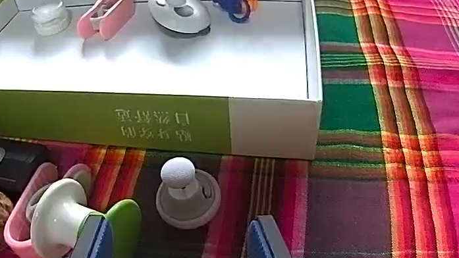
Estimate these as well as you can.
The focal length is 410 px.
[request] If this image were displayed mirrored, would the pink clip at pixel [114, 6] show up on the left or right half? Return JSON.
[reply] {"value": "right"}
[request] Which way, rightward or leftward in the camera's view, must the white round gadget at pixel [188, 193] be slid to knock into the pink clip? Return JSON.
[reply] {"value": "leftward"}
